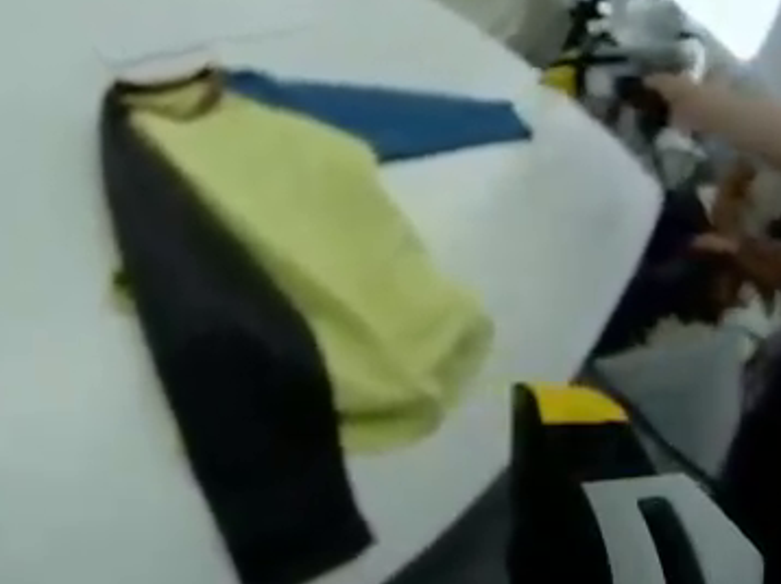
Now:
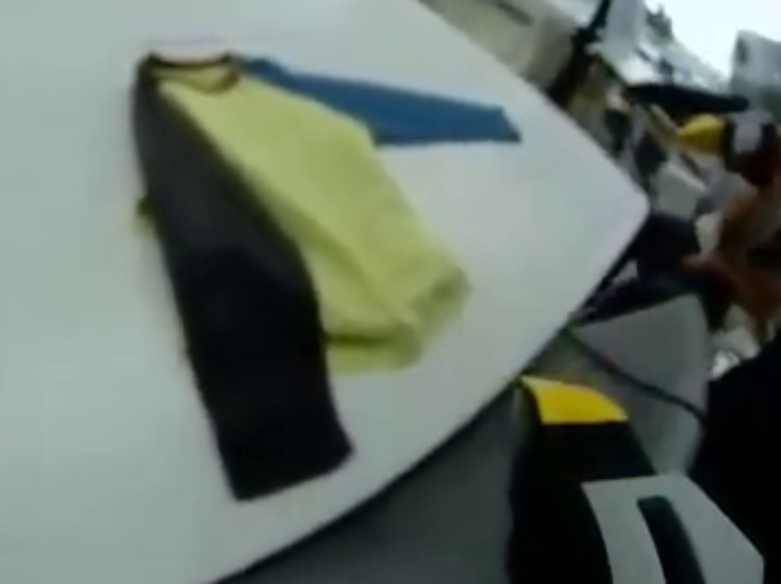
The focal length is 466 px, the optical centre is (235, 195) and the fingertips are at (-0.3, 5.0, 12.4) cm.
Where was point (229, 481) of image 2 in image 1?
[240, 580]
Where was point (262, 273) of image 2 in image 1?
[263, 347]
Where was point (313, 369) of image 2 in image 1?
[327, 454]
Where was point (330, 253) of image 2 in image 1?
[337, 317]
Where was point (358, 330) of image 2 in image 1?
[375, 405]
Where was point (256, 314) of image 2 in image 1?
[259, 395]
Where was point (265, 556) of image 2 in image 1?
out of view
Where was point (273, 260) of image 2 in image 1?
[274, 332]
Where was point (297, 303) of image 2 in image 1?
[306, 381]
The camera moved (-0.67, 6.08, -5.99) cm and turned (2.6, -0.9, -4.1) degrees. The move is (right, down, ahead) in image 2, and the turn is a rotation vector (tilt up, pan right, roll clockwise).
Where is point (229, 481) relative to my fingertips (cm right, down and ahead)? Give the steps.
Same point in image 1: (240, 580)
Lens distortion: too large to triangulate
Estimated depth ≈ 25.4 cm
Right of the camera ≈ -0.4 cm
Down from the camera ≈ 18.1 cm
Offset = (right, down, depth) - fingertips = (-0.4, 18.1, 25.4) - (-0.3, 5.0, 12.4) = (-0.1, 13.1, 13.0) cm
Between the fingers? no
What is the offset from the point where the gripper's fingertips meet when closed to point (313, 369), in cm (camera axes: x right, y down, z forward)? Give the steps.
Same point in image 1: (327, 454)
Lens distortion: too large to triangulate
Estimated depth ≈ 31.8 cm
Right of the camera ≈ 5.6 cm
Down from the camera ≈ 12.7 cm
Offset = (right, down, depth) - fingertips = (5.6, 12.7, 31.8) - (-0.3, 5.0, 12.4) = (5.9, 7.7, 19.4) cm
Between the fingers? no
